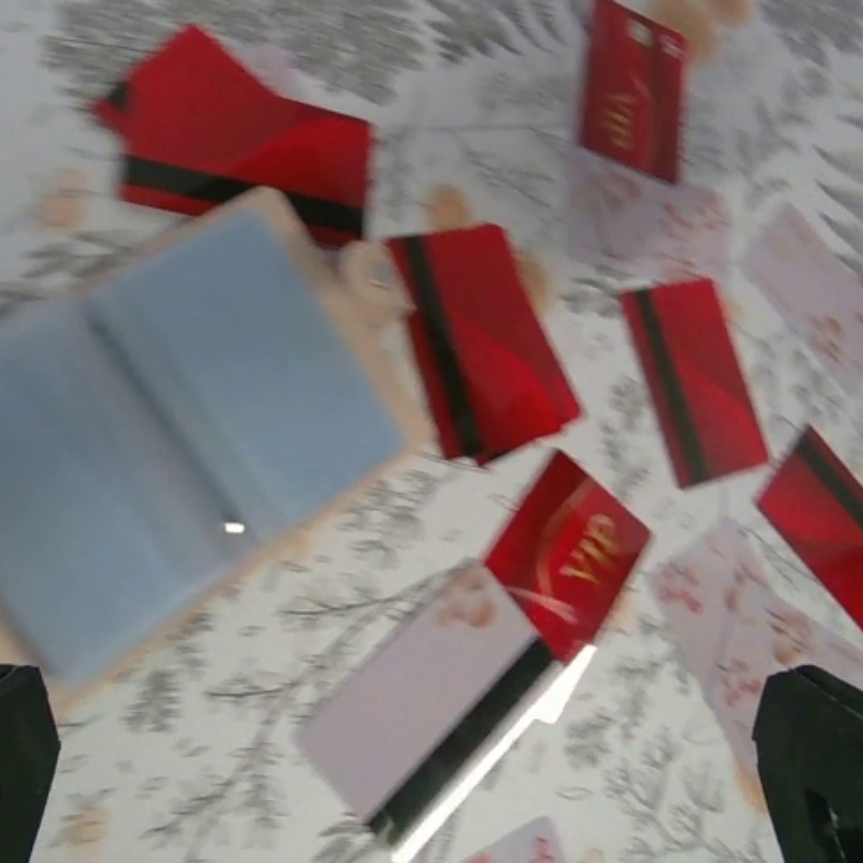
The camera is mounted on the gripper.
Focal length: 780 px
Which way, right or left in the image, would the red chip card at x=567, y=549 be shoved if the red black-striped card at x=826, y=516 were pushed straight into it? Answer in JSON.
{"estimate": "left"}

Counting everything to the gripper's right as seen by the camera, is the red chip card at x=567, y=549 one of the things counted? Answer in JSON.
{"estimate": "yes"}

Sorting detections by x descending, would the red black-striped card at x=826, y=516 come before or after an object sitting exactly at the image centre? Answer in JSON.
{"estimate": "before"}

